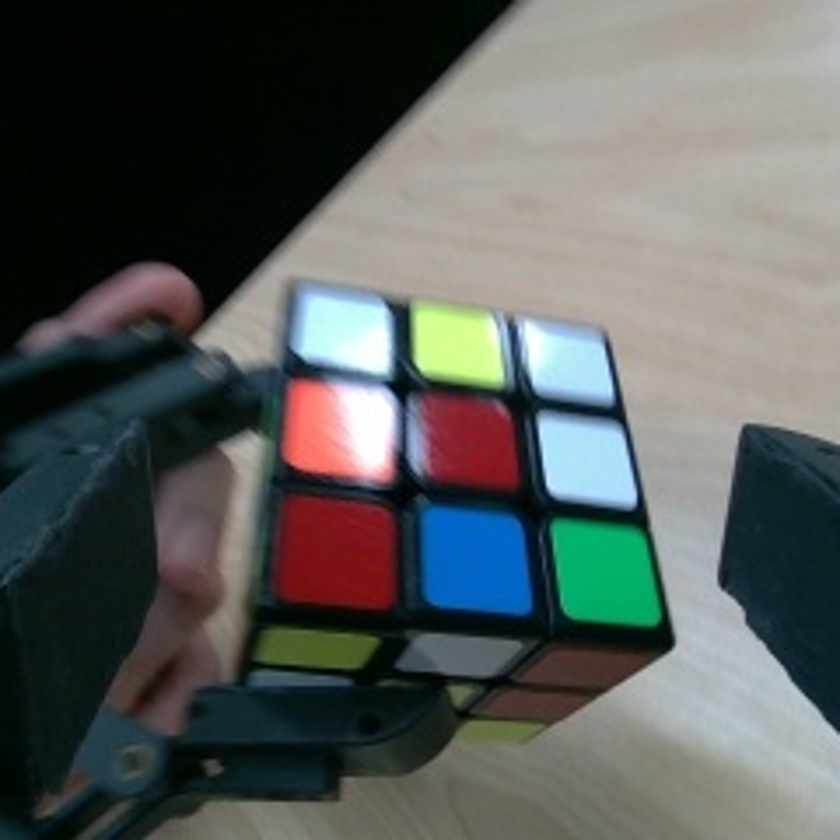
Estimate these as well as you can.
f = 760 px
Query: How broad is the cube?
Result: 6.0 cm
